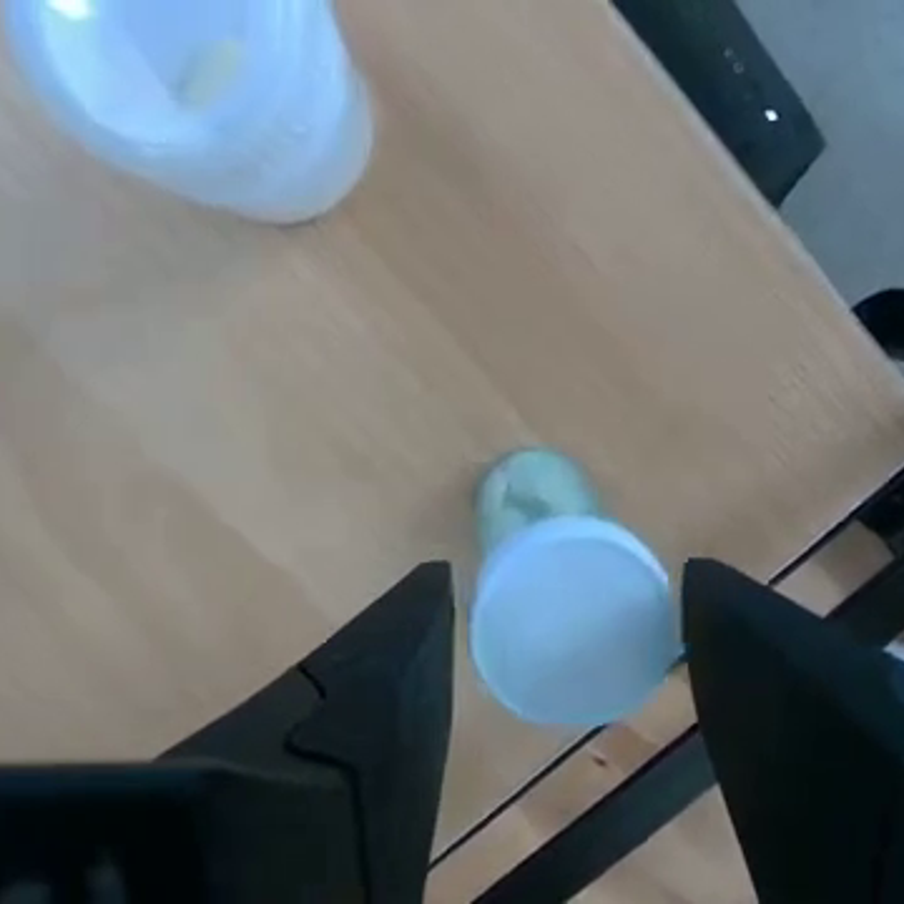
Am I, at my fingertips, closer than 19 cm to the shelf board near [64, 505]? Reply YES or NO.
YES.

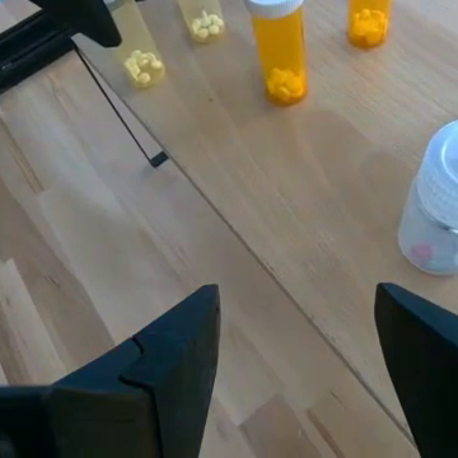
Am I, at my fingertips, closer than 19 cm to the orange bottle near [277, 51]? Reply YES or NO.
YES.

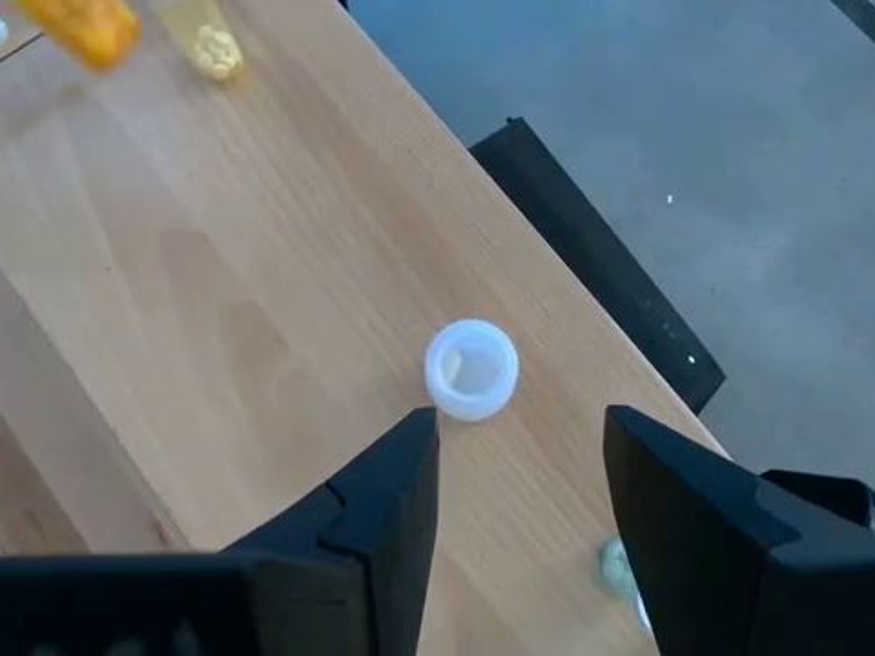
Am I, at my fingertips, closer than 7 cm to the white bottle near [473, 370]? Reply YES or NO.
NO.

